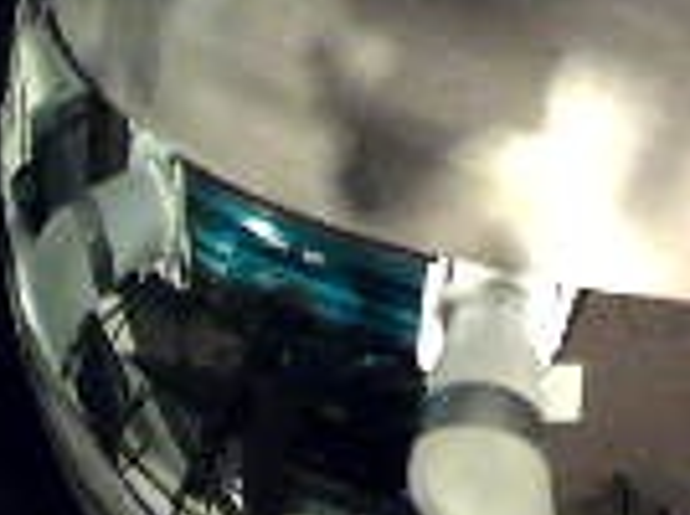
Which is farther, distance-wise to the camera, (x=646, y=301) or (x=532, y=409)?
(x=646, y=301)

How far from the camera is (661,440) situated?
121.1cm

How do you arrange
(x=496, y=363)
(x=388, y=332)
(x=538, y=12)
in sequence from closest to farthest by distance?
(x=538, y=12)
(x=496, y=363)
(x=388, y=332)

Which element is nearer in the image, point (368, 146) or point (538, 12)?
point (538, 12)

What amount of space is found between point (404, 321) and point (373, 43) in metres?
0.280

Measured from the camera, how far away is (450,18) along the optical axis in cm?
22.0

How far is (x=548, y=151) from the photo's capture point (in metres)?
0.223

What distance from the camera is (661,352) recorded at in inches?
40.13

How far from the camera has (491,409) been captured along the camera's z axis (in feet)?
0.850

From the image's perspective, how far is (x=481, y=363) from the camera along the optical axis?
30.2 cm

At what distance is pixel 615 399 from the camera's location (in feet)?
3.887

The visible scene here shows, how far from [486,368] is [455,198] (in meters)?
0.127

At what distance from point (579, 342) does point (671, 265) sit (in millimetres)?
1058

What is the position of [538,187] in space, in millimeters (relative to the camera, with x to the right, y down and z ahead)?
(117, -43, 237)

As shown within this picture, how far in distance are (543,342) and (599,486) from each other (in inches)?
64.81

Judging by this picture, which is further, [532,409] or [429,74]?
[532,409]

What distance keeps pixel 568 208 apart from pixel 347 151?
0.512 ft

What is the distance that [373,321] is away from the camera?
465 millimetres

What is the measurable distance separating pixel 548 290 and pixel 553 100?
0.199m

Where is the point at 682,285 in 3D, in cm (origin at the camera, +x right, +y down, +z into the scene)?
(23.0, 3.4, 21.8)

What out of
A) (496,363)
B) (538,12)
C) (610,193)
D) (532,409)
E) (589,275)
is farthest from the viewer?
(496,363)

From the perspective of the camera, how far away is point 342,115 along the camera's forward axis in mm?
282

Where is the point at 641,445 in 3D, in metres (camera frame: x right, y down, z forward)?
(0.988, 0.839, 1.260)
